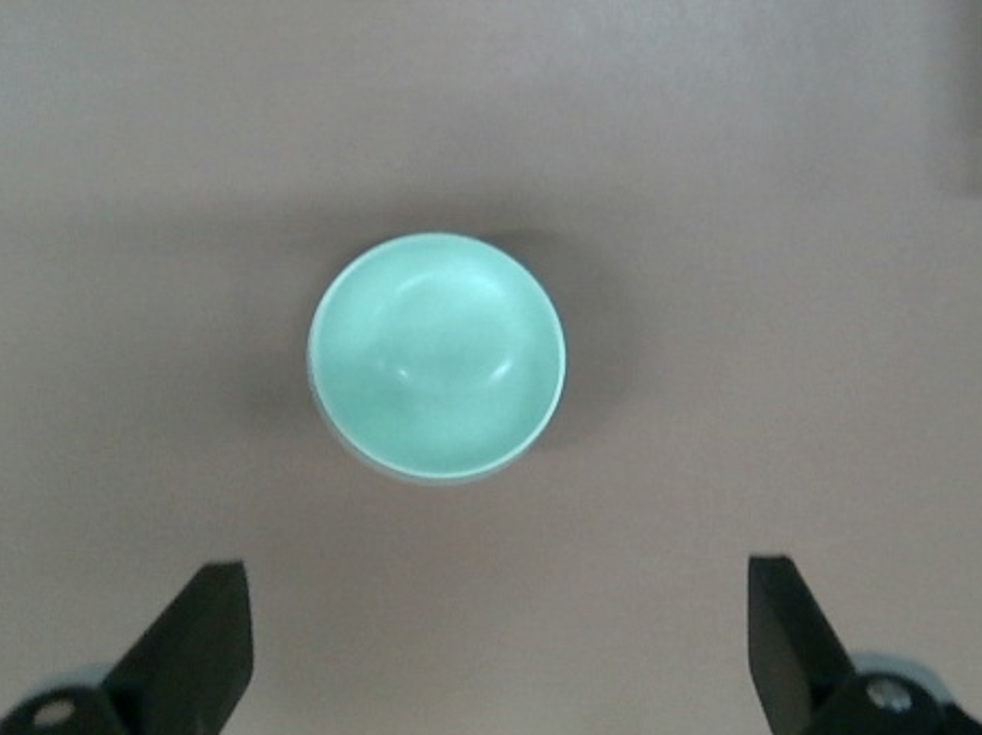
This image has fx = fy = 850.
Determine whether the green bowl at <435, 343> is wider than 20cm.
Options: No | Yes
No
